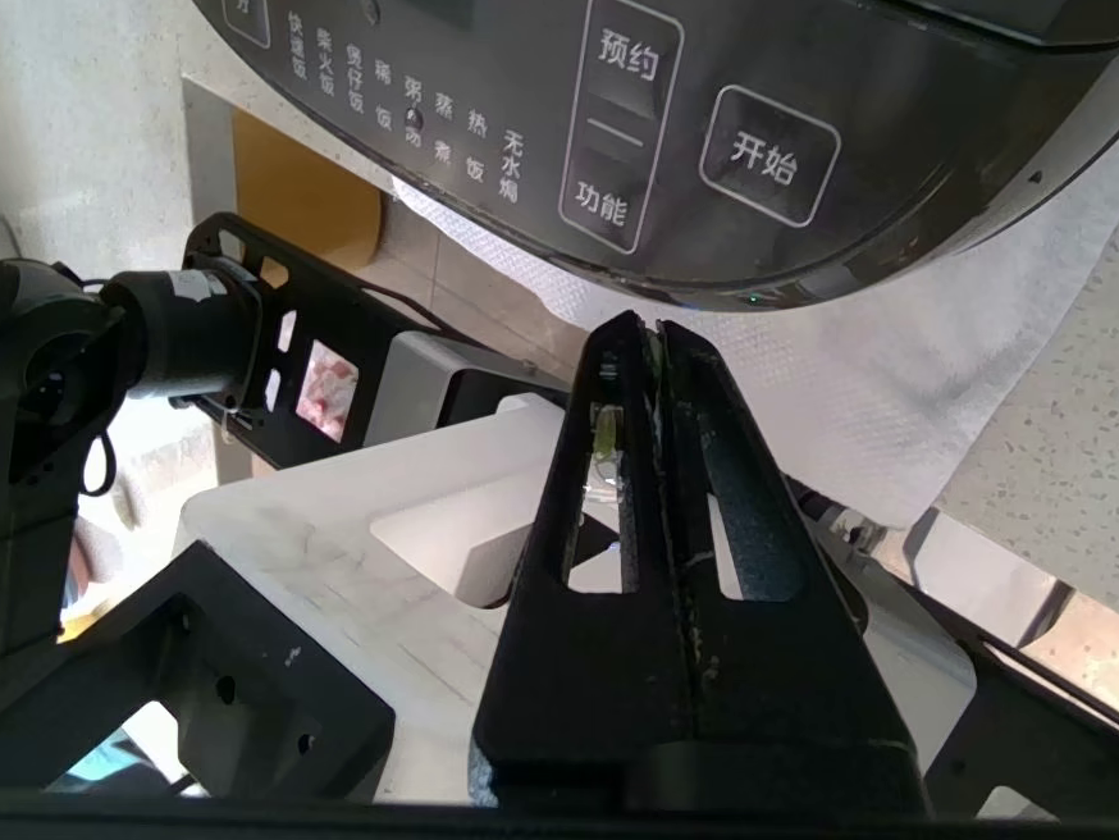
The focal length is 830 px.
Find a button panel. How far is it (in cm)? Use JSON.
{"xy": [724, 110], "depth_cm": 13.8}
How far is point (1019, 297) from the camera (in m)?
0.310
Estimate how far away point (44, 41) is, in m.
0.725
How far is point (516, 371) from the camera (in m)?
0.512
